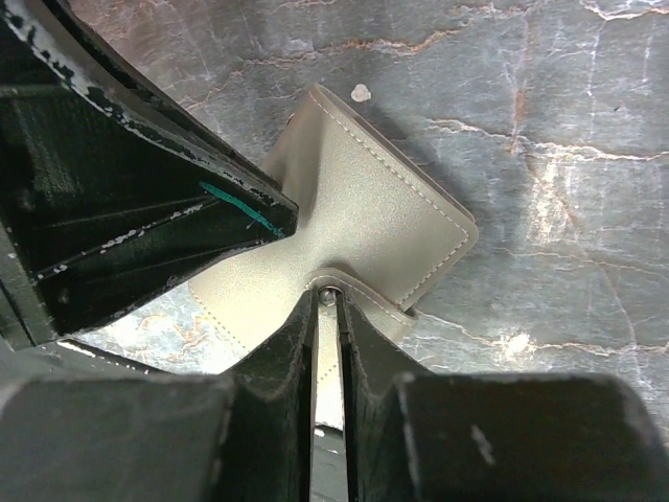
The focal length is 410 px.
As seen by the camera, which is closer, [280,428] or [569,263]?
[280,428]

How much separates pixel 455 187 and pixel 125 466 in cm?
13.5

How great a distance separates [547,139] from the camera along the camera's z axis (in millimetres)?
131

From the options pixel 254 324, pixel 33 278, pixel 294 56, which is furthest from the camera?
pixel 254 324

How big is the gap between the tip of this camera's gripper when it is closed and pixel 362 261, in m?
0.019

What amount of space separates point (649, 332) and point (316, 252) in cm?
11.8

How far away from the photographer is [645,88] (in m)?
0.119

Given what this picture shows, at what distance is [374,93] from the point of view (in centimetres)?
14.6

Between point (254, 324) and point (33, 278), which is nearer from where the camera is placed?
point (33, 278)

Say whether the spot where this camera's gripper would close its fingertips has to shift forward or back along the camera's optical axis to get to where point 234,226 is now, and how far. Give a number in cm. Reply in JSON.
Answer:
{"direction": "back", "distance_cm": 2.1}

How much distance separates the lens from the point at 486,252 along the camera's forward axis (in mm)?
148

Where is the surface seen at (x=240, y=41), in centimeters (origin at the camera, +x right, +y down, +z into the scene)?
(-3.6, -8.2, 15.8)

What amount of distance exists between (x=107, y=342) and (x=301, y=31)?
202 millimetres

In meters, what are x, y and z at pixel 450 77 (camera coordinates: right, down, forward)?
(0.039, -0.058, 0.136)

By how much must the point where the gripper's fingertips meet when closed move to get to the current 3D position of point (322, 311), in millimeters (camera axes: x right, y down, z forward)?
(-2, 5, 8)

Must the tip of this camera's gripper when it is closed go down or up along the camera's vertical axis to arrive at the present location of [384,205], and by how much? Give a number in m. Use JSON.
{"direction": "up", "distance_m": 0.034}

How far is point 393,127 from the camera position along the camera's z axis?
0.147 metres

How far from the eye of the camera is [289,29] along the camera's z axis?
0.151 metres

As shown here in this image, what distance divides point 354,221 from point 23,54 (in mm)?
101

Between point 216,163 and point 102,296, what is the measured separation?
4.8 cm

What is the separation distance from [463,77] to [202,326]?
163mm

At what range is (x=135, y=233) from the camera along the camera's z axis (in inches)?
4.14

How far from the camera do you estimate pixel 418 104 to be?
5.59 inches

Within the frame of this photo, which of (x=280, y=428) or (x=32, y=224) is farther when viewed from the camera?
(x=32, y=224)

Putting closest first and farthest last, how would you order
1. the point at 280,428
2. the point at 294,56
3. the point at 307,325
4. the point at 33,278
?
the point at 280,428 < the point at 33,278 < the point at 307,325 < the point at 294,56

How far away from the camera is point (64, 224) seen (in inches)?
3.82

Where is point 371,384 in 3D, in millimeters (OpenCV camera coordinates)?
(7, 23, 71)
